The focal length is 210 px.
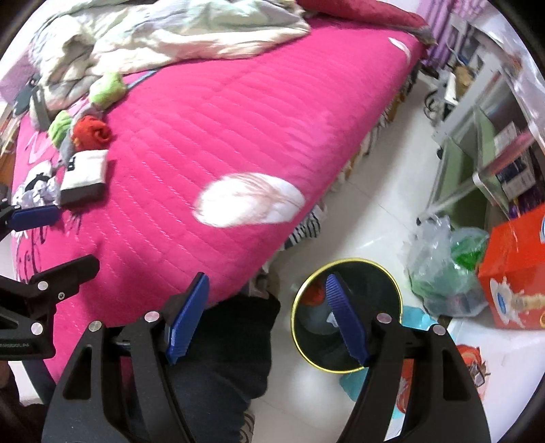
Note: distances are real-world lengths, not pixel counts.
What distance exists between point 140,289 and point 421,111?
1.375m

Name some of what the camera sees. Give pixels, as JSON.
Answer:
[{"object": "red wad", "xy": [92, 132]}, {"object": "clear plastic bag", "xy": [442, 265]}, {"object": "crumpled white paper ball", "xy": [44, 189]}, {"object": "orange-red gift bag", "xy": [514, 272]}]

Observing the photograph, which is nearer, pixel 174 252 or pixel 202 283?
pixel 202 283

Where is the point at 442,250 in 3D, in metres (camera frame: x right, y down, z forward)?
(0.474, 0.072, 0.418)

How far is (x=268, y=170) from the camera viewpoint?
7.75 inches

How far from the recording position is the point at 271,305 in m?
0.428

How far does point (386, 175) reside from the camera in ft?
2.313

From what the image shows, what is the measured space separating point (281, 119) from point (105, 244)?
0.229m

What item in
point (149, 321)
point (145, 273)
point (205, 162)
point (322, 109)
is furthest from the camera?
point (322, 109)

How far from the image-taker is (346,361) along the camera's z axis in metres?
0.369

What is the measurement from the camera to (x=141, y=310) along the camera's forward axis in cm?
15.8

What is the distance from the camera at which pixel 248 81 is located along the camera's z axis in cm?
22.0

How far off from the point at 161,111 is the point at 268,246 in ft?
0.709

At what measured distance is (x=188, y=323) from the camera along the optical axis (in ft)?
0.258

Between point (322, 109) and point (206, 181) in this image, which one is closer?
point (206, 181)

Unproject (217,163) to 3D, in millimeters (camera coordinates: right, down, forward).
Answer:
(-49, -58, 190)

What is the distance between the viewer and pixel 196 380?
0.461 ft

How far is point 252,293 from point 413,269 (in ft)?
1.674
